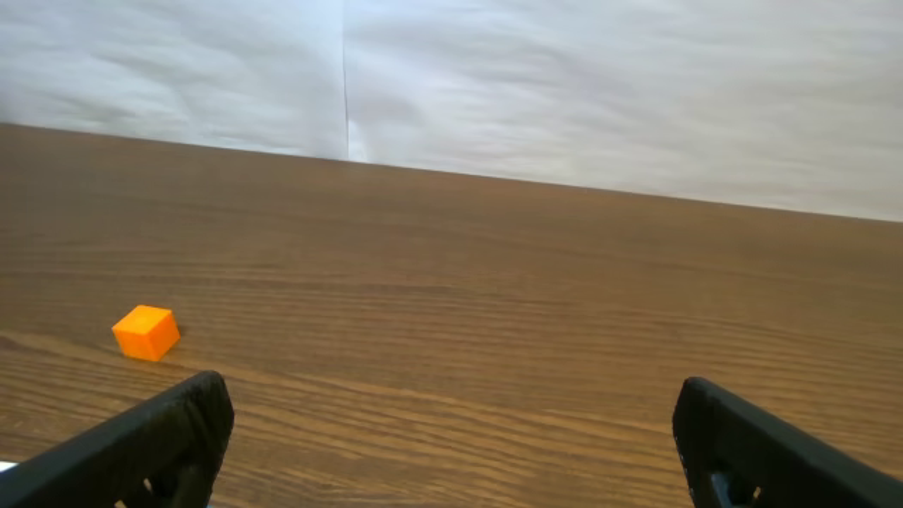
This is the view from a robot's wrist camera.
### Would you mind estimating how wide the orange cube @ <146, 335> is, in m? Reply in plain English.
Looks like 0.043 m.

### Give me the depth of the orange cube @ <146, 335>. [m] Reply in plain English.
It's roughly 0.308 m from the lens.

